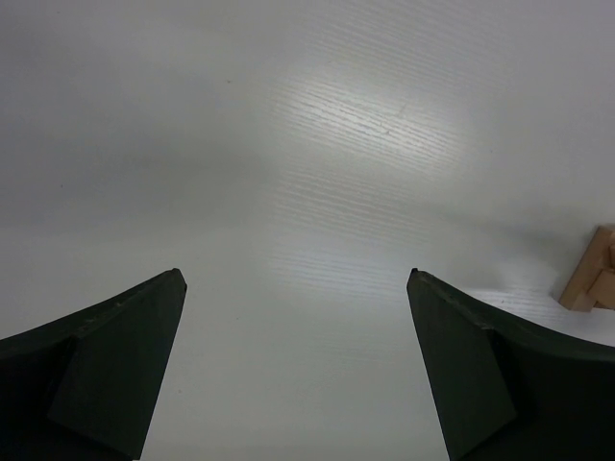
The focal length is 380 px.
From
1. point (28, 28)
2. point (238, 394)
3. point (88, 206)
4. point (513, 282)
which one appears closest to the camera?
point (28, 28)

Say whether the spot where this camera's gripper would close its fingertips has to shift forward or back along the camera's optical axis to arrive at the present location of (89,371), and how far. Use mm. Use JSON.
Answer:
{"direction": "back", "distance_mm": 64}

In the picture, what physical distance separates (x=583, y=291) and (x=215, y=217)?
0.366 m

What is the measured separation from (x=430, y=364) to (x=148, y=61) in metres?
0.225

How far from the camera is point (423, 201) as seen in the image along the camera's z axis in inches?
12.07

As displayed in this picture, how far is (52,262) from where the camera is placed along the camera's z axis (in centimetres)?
25.7

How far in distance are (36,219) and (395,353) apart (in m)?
0.315

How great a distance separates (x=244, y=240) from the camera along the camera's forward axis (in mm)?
284

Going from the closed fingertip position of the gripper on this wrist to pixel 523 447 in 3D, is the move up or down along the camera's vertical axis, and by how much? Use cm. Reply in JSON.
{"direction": "down", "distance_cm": 2.4}

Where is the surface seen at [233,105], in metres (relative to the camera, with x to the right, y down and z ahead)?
(-0.051, -0.082, 0.246)

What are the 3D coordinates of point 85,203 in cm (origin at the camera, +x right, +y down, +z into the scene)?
(-15.0, -1.8, 24.8)

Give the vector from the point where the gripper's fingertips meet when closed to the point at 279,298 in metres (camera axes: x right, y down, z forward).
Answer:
(-0.020, 0.037, 0.161)

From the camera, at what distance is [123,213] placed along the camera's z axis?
0.256 meters

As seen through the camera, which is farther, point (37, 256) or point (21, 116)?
point (37, 256)

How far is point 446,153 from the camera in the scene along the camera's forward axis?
29.5 centimetres

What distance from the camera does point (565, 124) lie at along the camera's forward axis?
0.310 metres

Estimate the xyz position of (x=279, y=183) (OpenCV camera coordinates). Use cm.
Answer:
(-2.3, -3.4, 27.3)

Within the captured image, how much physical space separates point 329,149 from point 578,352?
226mm

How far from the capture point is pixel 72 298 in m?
0.270

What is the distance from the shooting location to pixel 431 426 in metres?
0.422

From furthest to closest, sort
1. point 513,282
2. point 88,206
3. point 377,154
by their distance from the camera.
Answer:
point 513,282
point 377,154
point 88,206

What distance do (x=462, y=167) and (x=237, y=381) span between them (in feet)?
0.871

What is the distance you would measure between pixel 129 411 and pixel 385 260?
0.807 feet

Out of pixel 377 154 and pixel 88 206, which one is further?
pixel 377 154

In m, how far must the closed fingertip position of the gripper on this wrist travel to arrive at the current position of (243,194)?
0.135

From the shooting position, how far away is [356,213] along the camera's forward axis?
29.7 centimetres
